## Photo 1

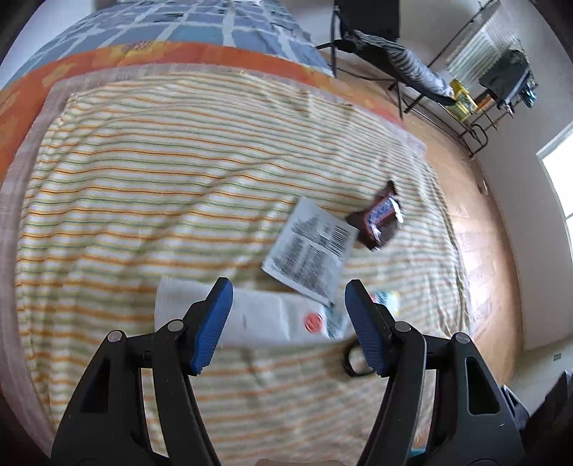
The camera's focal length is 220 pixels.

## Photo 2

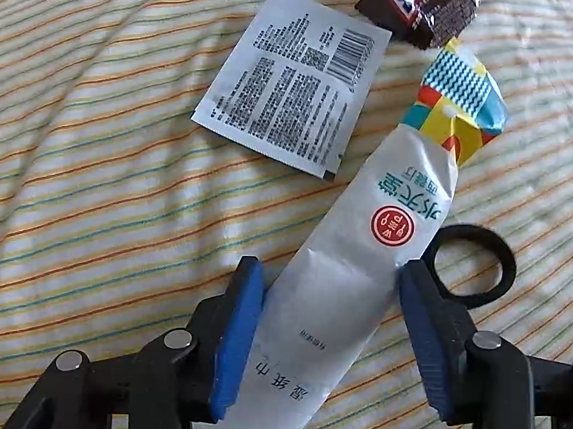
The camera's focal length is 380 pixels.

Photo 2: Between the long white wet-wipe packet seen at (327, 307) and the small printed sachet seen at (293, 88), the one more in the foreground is the long white wet-wipe packet.
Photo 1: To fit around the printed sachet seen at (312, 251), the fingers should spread 0.059 meters.
